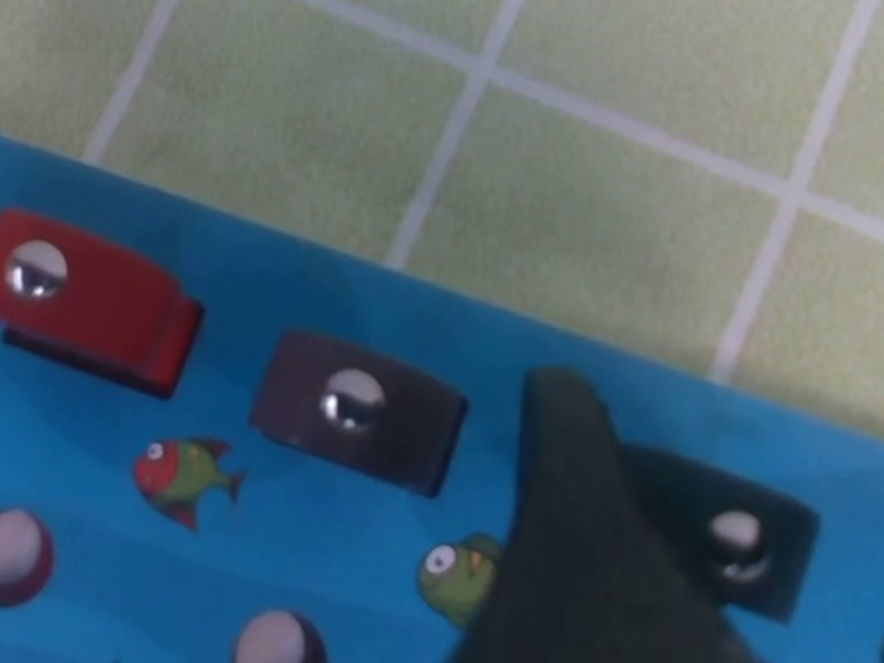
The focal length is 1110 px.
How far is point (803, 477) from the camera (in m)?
0.15
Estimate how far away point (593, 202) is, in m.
0.17
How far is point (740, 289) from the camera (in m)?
0.17
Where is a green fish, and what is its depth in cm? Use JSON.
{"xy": [454, 578], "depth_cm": 15.3}
